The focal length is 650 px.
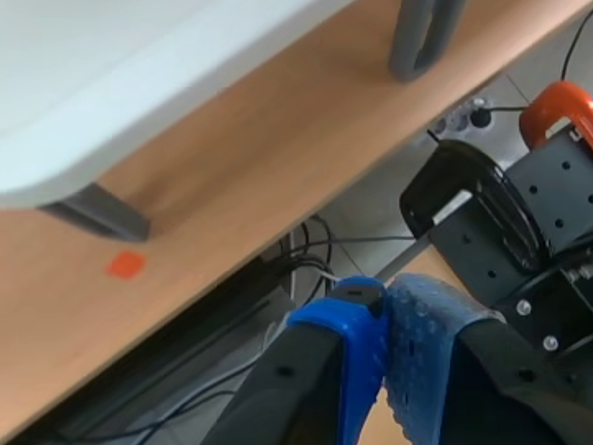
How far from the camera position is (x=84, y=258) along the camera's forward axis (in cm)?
47.7

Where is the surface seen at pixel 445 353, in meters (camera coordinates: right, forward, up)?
(0.025, 0.104, -0.022)

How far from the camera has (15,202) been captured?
269 millimetres

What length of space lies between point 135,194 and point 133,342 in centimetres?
10.8

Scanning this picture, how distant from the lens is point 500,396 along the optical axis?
0.283 ft

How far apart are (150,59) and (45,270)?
0.266 meters

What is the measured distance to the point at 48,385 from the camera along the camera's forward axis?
46.4 cm

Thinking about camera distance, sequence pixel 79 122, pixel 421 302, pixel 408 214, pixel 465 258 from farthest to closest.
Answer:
1. pixel 408 214
2. pixel 465 258
3. pixel 79 122
4. pixel 421 302

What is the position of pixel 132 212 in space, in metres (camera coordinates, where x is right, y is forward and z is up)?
(-0.104, 0.420, 0.006)

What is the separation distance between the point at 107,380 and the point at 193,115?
27.7 cm

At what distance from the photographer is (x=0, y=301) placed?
1.555ft

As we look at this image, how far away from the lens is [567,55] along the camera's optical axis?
1.192m

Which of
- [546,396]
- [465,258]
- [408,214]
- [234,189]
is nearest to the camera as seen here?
[546,396]

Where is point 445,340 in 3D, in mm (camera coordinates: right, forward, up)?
(25, 104, -20)

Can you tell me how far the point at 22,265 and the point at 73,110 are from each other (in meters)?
0.256

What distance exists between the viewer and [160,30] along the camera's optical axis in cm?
26.5

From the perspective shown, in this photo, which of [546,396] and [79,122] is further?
[79,122]

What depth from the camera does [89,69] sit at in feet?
0.861

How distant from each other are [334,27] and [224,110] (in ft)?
0.341

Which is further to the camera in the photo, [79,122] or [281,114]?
[281,114]

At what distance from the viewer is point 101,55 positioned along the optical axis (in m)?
0.263

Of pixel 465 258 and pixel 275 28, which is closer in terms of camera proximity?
pixel 275 28

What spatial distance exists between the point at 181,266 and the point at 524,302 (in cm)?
24.3
